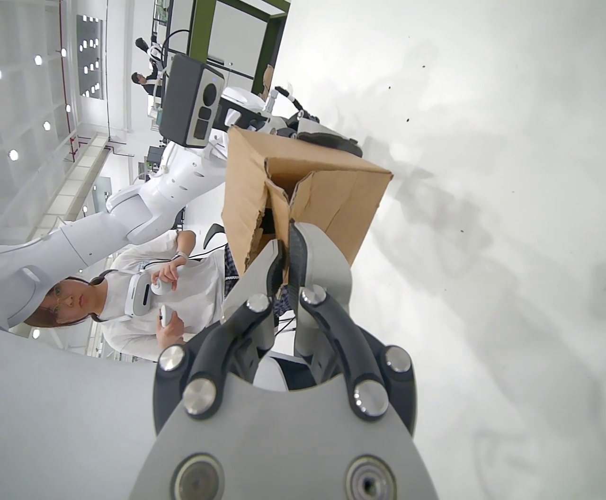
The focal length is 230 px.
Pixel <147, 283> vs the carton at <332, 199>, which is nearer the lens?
The carton at <332, 199>
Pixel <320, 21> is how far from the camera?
36.4 centimeters
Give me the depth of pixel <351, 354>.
6.5 centimeters
